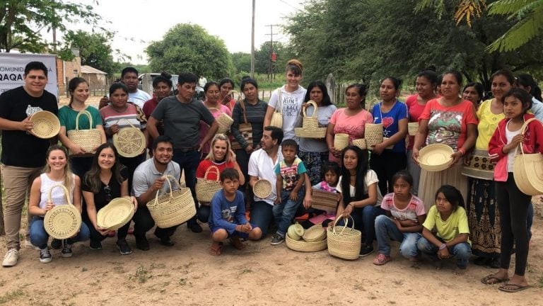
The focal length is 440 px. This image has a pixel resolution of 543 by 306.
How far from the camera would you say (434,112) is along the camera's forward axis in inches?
165

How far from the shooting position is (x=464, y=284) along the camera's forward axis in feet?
12.3

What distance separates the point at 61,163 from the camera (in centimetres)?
409

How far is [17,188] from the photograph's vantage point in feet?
13.8

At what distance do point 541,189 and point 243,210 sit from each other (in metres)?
2.67

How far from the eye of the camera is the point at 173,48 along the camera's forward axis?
33.6 metres

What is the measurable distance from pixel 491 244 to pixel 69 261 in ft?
12.9

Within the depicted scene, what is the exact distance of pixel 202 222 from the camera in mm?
5344

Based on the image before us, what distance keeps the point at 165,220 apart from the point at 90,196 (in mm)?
750

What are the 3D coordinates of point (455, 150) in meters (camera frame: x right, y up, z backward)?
(1.69, 0.02, -4.08)

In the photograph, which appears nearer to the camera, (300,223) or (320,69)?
(300,223)

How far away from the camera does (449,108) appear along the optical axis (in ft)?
13.4

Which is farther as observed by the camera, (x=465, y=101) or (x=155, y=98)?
(x=155, y=98)

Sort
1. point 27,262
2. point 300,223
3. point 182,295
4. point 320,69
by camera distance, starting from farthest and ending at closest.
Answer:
point 320,69
point 300,223
point 27,262
point 182,295

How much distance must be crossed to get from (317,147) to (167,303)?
8.38ft

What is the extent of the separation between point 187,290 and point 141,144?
1826mm

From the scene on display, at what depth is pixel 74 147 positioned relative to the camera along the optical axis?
4340 millimetres

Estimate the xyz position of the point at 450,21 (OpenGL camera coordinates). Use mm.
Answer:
(4767, 3488, -11828)

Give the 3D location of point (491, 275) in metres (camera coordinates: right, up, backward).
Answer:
(1.89, -1.05, -3.84)

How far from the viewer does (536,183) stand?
3238mm

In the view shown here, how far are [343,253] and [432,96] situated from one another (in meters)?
1.93

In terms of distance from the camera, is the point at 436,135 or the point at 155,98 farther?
the point at 155,98

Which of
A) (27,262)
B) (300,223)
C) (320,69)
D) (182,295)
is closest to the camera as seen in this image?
(182,295)
